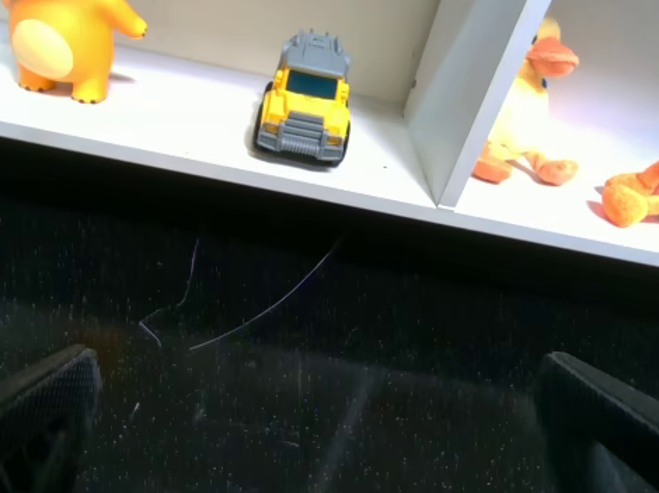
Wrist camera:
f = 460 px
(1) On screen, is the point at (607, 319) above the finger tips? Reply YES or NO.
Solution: YES
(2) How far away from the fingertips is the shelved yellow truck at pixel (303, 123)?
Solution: 21.3cm
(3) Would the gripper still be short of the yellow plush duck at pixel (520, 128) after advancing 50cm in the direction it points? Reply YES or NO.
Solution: NO
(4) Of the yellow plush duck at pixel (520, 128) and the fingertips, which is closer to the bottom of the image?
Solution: the fingertips
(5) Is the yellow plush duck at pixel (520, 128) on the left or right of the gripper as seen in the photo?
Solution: right
